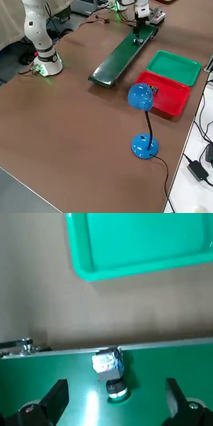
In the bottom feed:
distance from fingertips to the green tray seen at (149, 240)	25.1 cm
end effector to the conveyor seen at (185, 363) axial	8.7 cm
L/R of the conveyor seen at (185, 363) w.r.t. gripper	right
